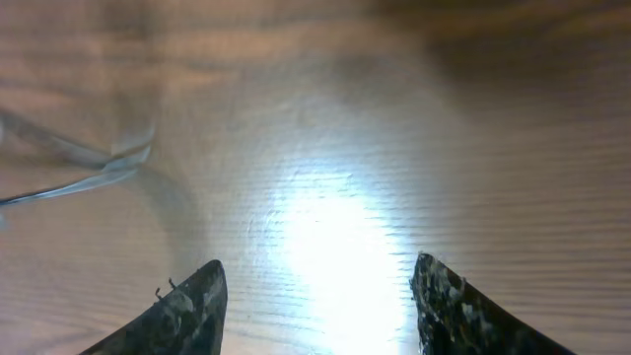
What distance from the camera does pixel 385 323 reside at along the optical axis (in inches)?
7.62

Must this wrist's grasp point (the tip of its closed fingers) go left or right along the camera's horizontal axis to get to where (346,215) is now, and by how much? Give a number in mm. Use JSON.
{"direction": "right", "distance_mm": 19}

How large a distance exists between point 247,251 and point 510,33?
0.17m

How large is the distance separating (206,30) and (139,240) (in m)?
0.14

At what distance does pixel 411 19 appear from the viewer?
13.7cm

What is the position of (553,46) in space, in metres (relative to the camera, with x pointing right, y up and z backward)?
(0.098, 0.053, -0.129)

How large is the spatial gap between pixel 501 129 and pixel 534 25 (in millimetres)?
43

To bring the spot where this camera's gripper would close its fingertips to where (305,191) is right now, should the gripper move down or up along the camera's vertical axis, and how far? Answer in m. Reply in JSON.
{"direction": "up", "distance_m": 0.026}

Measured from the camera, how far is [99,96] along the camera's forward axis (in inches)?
7.23

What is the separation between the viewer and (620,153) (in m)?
0.14

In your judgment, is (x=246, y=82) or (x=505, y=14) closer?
(x=505, y=14)

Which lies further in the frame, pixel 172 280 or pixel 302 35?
pixel 172 280

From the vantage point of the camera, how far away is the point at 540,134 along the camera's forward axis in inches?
5.53

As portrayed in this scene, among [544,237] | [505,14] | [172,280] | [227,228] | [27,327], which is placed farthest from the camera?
[27,327]

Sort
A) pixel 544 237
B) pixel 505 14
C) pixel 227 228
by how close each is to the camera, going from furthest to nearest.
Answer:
pixel 227 228 → pixel 544 237 → pixel 505 14

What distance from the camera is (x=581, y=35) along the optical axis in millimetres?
126

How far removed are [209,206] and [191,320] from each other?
4.60 inches

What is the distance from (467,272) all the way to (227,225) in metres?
0.14

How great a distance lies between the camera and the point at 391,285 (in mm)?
183

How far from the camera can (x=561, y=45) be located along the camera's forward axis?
128 mm

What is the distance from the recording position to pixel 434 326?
80 mm

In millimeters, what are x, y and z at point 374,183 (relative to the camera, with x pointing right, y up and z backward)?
(32, -4, -165)

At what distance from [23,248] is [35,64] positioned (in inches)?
5.86

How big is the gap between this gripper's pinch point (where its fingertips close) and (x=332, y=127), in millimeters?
88

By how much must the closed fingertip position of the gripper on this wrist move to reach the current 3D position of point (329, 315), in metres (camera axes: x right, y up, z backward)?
(0.011, -0.052, -0.106)

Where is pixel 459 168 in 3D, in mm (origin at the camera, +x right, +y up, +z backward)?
(71, 4, -153)

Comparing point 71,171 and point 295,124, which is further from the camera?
point 71,171
